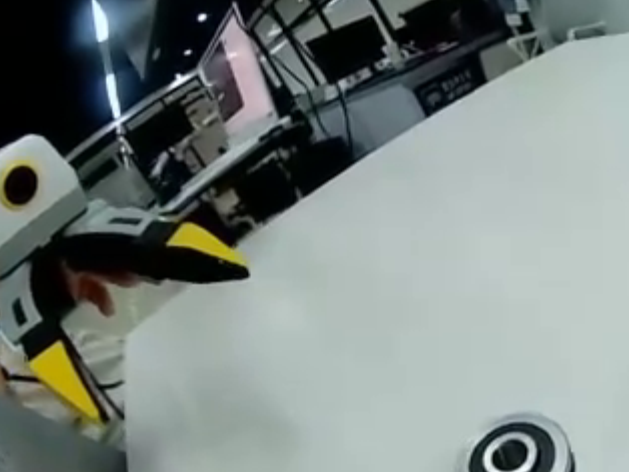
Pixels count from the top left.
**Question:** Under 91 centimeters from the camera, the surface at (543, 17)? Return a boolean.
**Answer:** False

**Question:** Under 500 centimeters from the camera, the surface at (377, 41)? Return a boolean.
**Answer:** True

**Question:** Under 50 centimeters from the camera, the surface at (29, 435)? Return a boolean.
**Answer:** True

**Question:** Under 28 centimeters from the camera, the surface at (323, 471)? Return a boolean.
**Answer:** True

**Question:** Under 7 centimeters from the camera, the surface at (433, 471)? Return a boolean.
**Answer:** False

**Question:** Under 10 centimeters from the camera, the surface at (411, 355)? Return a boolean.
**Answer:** False

